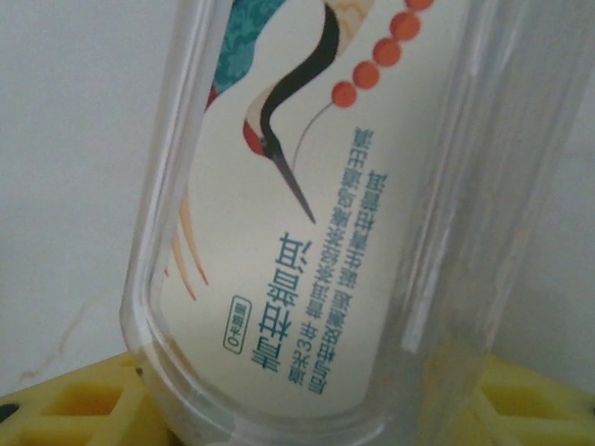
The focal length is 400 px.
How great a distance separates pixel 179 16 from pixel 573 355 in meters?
0.140

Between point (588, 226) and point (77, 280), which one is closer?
point (588, 226)

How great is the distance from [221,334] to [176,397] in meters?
0.013

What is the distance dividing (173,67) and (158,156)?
1.10 inches

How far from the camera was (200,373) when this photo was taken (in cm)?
6.7

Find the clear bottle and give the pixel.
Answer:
(423, 211)

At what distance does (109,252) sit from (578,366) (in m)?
0.139

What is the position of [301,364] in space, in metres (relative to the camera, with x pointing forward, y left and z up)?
(0.062, -0.001, -0.022)

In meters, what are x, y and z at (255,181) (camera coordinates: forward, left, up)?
(0.062, 0.007, 0.006)

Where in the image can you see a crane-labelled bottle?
[311,180]

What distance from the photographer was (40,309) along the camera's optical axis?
0.499ft

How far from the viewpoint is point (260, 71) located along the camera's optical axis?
61 millimetres

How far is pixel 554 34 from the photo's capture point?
0.269ft

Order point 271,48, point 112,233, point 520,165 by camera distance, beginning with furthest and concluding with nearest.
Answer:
point 112,233
point 520,165
point 271,48

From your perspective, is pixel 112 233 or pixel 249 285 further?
pixel 112 233

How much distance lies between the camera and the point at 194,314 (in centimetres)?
6.7

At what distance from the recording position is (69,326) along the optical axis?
147mm

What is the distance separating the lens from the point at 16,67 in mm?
151

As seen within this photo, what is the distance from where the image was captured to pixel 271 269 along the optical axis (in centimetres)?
6.2
